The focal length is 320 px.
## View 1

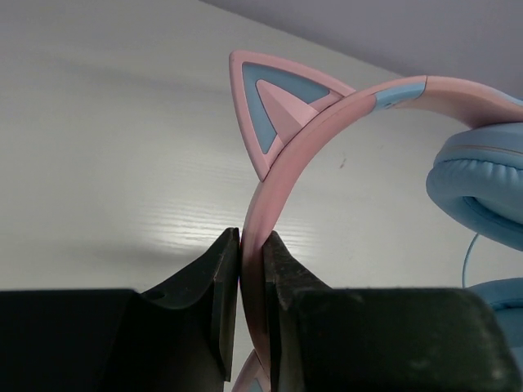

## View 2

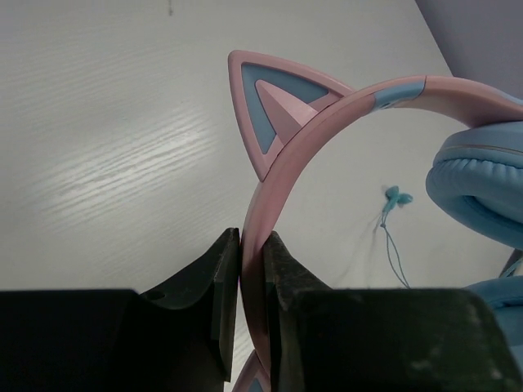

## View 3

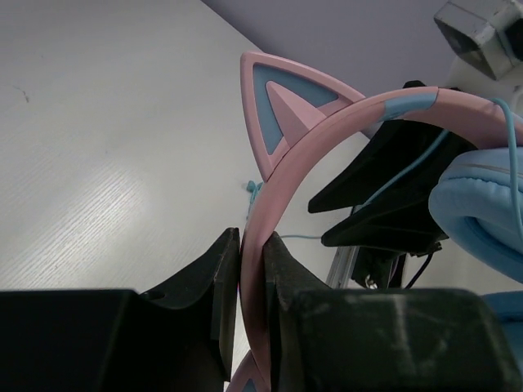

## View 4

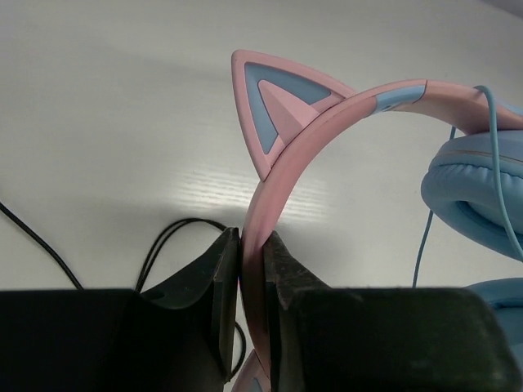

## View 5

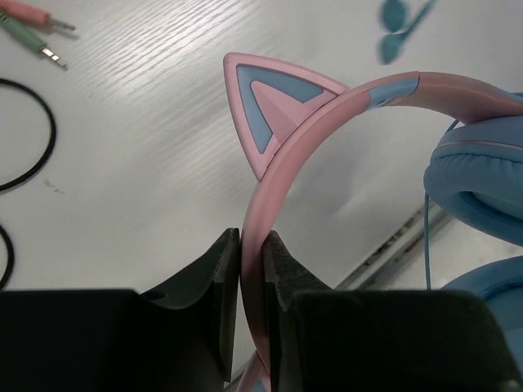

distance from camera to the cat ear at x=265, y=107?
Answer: approximately 5.1in
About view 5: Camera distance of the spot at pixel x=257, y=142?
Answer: approximately 5.0in
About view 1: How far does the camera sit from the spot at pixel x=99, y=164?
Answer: approximately 12.0in
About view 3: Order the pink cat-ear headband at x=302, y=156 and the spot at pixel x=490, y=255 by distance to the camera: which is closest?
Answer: the pink cat-ear headband at x=302, y=156
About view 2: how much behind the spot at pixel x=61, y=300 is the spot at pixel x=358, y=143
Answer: approximately 14.4in
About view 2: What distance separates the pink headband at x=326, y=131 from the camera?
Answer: approximately 5.0in
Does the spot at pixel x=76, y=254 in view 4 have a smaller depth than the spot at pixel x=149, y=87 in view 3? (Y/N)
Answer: Y
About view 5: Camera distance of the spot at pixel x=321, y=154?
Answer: approximately 9.9in
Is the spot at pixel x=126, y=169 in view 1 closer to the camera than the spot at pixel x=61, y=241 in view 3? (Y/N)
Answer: Y
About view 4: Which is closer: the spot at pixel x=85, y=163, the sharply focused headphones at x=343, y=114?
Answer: the sharply focused headphones at x=343, y=114
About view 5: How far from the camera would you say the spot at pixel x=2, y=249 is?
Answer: approximately 7.6in
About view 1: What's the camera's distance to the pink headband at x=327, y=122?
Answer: approximately 5.0in
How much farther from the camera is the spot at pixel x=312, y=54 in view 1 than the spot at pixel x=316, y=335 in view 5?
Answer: 16.8in
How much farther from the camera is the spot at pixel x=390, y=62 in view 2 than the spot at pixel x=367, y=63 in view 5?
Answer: 8.4in
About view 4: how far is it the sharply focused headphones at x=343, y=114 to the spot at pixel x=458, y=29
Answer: approximately 17.2in
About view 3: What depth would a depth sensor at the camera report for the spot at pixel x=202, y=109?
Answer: approximately 22.1in
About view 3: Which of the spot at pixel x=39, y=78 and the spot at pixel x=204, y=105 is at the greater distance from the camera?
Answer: the spot at pixel x=204, y=105
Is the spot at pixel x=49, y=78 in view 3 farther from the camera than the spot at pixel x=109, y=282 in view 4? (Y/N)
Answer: Y
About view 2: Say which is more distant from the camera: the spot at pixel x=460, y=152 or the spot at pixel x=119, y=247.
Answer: the spot at pixel x=119, y=247
